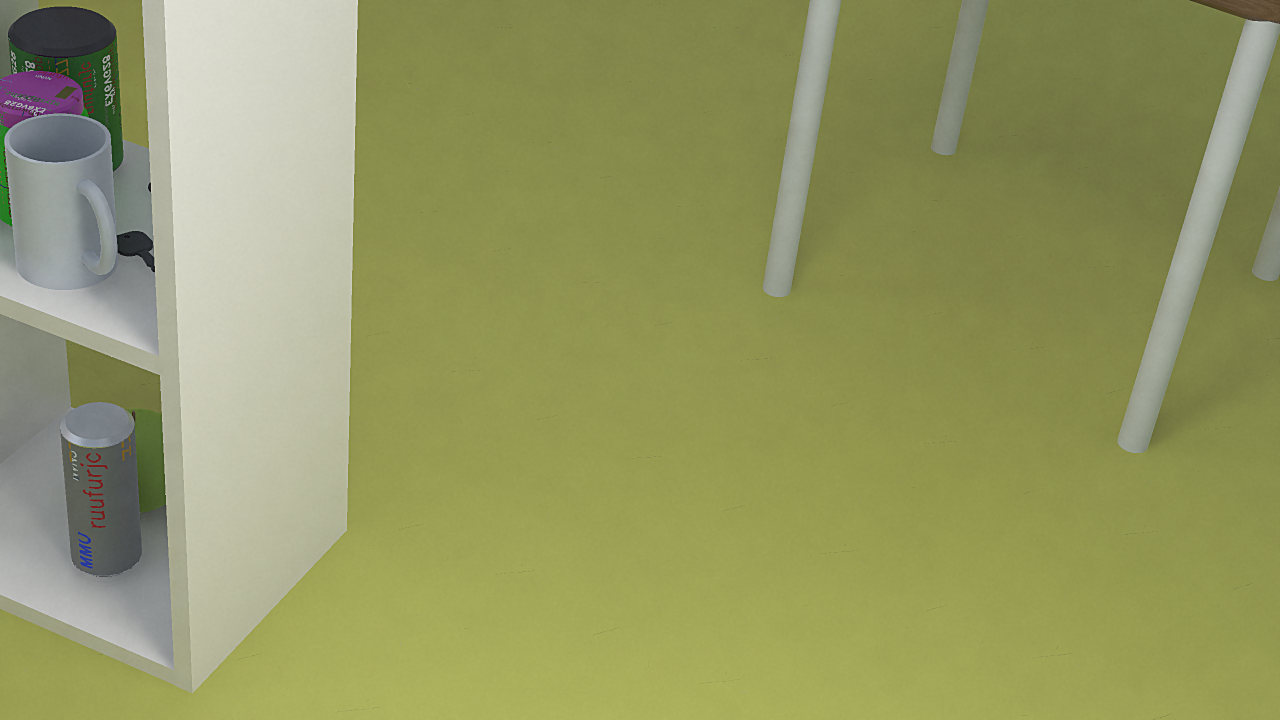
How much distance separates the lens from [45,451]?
1637 mm

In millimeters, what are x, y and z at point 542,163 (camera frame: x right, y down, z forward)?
(-104, -210, 2130)

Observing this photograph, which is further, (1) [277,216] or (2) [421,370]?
(2) [421,370]

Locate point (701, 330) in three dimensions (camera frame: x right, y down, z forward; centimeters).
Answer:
(5.9, -2.8, 190.4)

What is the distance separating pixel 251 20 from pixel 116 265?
0.231 metres

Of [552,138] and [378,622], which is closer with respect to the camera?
[378,622]

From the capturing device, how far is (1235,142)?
1626mm

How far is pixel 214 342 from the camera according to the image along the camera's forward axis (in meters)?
1.317

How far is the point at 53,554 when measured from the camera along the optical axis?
1.538 metres

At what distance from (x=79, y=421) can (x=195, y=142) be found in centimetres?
33.5

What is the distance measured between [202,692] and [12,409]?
31.6 cm

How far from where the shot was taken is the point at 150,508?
5.136ft

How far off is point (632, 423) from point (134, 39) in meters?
0.860

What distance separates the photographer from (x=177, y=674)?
4.764 feet

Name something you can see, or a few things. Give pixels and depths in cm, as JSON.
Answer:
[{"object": "can", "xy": [101, 488], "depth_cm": 146.8}]

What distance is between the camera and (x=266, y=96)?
1.275 metres

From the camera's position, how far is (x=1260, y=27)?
1568 millimetres

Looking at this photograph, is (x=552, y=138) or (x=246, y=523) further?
(x=552, y=138)
